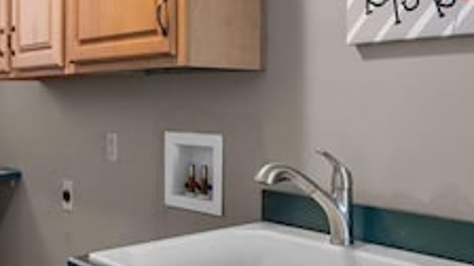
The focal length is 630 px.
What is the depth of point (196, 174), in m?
2.12
